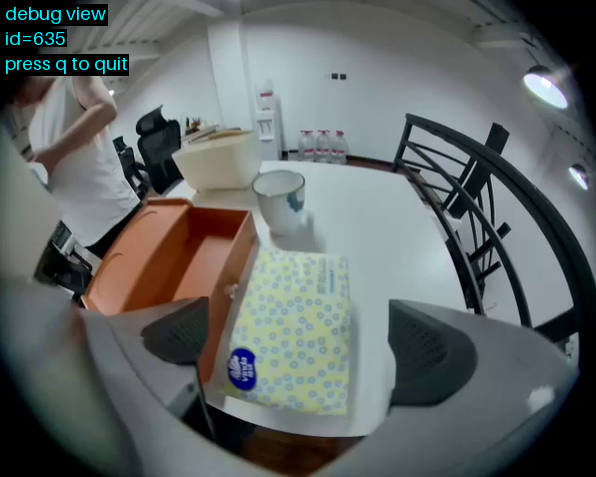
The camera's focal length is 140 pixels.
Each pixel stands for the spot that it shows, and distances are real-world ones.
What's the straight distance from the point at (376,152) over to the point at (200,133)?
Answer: Approx. 3.20m.
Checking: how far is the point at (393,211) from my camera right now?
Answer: Approx. 0.29m.
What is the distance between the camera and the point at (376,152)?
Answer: Approx. 2.01m.
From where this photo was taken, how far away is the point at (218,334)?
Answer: Approx. 0.14m.
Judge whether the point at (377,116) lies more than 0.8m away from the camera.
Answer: Yes.
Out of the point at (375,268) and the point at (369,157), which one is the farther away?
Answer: The point at (369,157).
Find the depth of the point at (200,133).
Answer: Approx. 1.97m.
